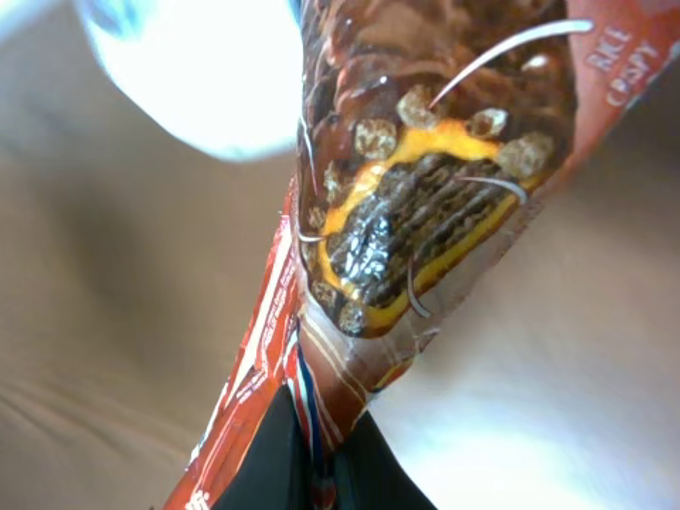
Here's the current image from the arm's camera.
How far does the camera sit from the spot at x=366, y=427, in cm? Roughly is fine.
7 centimetres.
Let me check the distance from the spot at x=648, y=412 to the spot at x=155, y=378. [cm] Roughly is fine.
24 centimetres.
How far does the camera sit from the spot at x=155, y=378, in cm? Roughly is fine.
26 centimetres.
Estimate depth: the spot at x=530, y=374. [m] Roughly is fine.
0.17 metres.
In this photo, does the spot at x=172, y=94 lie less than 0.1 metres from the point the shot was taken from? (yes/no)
No.
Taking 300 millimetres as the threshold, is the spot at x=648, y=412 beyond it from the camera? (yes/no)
No.
